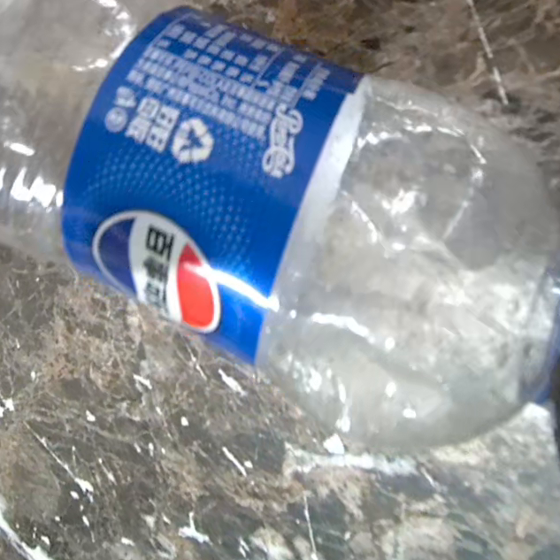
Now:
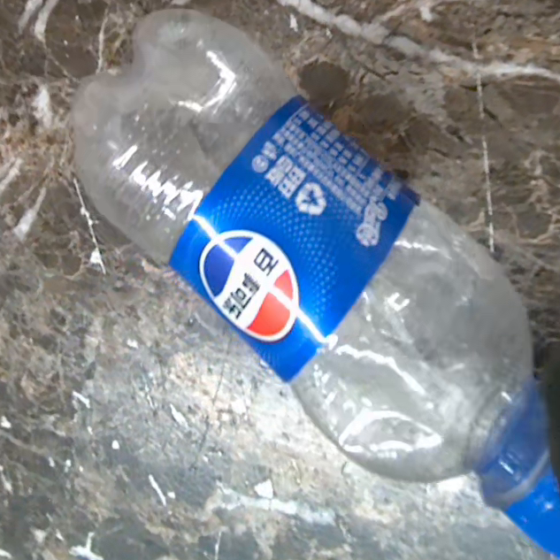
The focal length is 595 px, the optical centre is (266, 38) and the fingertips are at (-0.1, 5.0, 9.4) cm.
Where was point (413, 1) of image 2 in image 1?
out of view
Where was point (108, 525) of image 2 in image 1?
[203, 504]
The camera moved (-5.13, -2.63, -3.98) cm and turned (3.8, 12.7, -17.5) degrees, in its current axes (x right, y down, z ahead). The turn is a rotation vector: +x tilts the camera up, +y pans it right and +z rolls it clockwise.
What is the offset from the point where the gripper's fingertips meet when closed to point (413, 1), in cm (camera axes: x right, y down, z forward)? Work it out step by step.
Match in image 1: out of view, so can't triangulate
Estimated depth ~ 18.5 cm
Right of the camera = (x - centre x) * depth / focal length = (413 - 266) * 18.5 / 595 = 4.6 cm
Down from the camera = (y - centre y) * depth / focal length = (1 - 38) * 18.5 / 595 = -1.2 cm
Offset = (right, down, depth) - fingertips = (4.6, -1.2, 18.5) - (-0.1, 5.0, 9.4) = (4.7, -6.2, 9.1) cm
Between the fingers? no
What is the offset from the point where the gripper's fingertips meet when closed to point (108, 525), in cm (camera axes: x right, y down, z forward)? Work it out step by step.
Match in image 1: (203, 504)
Lens distortion: small
Corrected for the turn = (203, 504) rotated by (-3.8, -12.7, 17.5) degrees = (-110, 544)
Disparity in x = -110 - 108 = -218 px
Pixels from centre = -110 - 266 = -376 px
Depth = (focal length * move right - pixels from centre * move ahead) / disparity = (595 * (-5.13) - (-376) * (-3.98)) / (-218) = (-3052.35 - 1496.48) / (-218) = -4548.83 / (-218) = 20.9 cm
Right of the camera ~ -5.6 cm
Down from the camera ~ 16.1 cm
Offset = (right, down, depth) - fingertips = (-5.6, 16.1, 20.9) - (-0.1, 5.0, 9.4) = (-5.5, 11.1, 11.5) cm
Between the fingers? no
